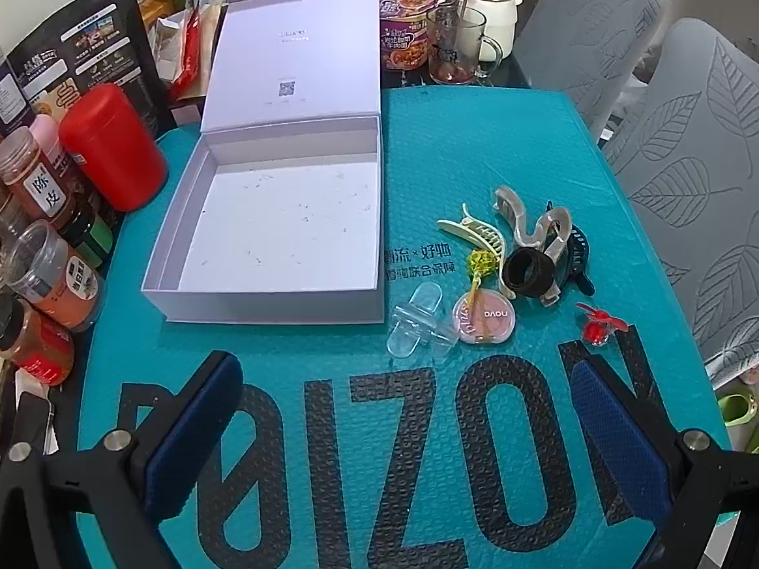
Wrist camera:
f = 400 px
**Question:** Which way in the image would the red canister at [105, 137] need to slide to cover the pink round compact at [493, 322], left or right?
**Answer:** right

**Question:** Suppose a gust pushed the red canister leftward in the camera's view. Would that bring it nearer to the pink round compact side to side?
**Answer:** no

